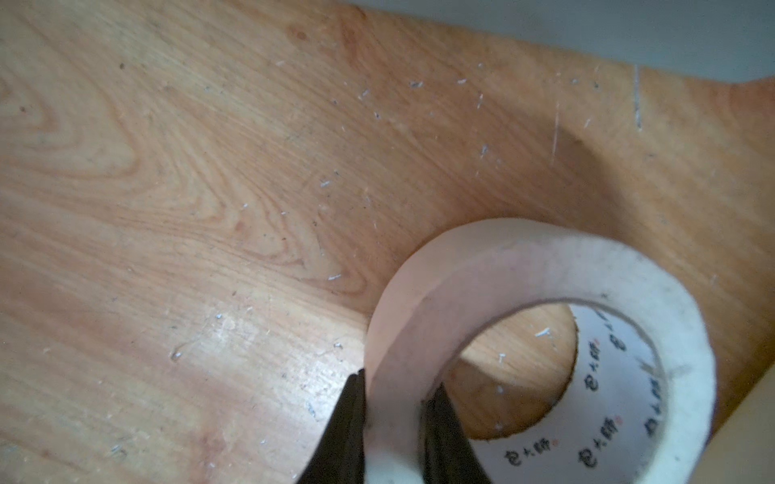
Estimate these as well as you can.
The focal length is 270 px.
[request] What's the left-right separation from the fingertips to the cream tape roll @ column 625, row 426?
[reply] 0.084 meters to the right
